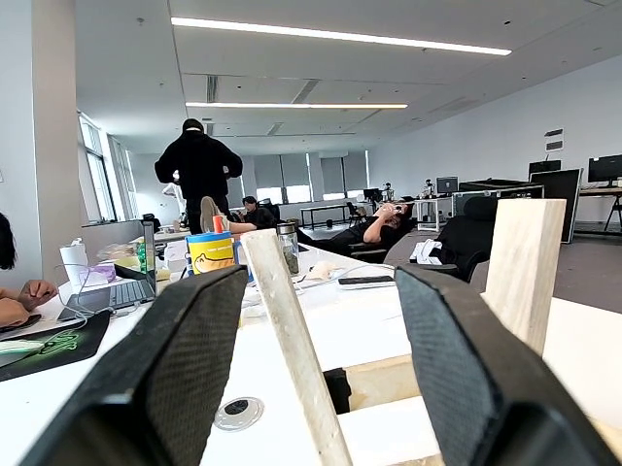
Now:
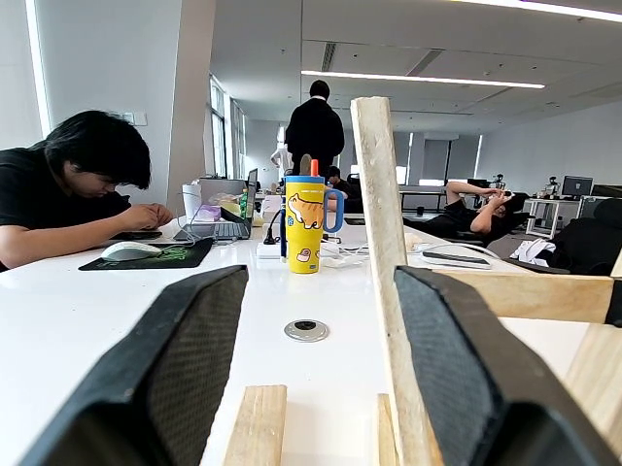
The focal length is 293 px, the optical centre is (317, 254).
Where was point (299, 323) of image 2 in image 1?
[230, 406]
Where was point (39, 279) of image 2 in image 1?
out of view
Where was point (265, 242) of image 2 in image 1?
hidden
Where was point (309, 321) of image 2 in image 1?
[240, 400]
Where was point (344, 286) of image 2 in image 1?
[271, 340]
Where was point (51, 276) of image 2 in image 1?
out of view
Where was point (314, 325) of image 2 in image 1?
[246, 404]
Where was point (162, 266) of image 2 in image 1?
[48, 365]
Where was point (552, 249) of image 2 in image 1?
[439, 246]
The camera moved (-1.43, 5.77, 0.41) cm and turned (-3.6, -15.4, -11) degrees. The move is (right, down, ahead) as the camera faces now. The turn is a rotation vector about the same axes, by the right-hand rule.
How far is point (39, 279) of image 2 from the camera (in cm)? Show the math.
In image 1: out of view, so can't triangulate
Estimated depth ≈ 55.0 cm
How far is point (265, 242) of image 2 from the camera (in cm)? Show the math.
In image 1: hidden, so can't triangulate
Estimated depth ≈ 80.8 cm
